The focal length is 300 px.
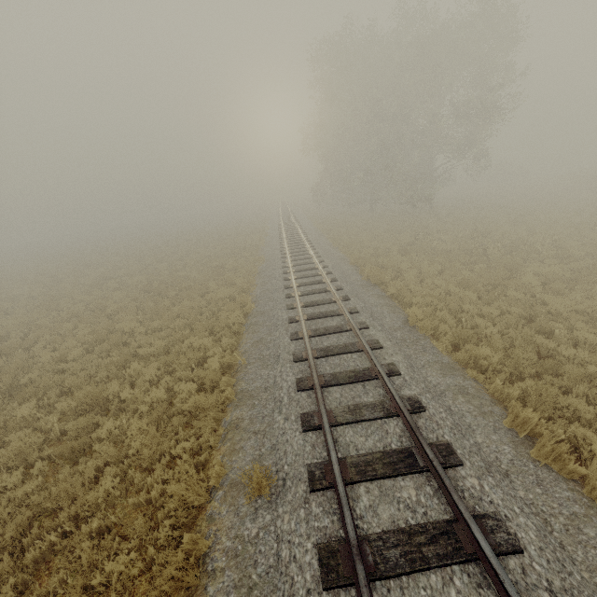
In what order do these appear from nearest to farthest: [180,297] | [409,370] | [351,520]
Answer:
[351,520] < [409,370] < [180,297]

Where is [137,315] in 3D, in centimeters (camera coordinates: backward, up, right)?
(-1448, -84, -781)

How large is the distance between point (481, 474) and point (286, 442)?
3264 mm

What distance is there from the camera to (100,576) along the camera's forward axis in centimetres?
438

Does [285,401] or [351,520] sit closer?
[351,520]

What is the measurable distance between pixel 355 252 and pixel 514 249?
8628 millimetres

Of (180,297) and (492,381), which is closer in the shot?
(492,381)

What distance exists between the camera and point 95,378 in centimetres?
940

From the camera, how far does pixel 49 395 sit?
895cm

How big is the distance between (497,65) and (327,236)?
19782 millimetres

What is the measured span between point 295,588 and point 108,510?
4.06 metres

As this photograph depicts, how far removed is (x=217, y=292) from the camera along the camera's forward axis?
16.1 metres

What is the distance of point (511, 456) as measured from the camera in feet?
16.4

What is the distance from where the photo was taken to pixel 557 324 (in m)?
8.35

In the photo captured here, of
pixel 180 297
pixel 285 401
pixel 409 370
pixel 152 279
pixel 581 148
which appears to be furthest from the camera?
pixel 581 148

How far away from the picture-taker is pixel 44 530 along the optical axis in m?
5.06

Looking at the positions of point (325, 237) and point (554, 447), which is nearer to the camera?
point (554, 447)

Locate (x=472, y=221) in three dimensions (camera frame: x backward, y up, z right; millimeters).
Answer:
(-24062, 6204, 14024)

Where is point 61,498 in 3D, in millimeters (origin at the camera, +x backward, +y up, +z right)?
(-5570, -3734, -4430)

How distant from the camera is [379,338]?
8.76 metres

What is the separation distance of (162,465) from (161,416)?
5.40ft

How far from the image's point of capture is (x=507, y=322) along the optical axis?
30.2 feet
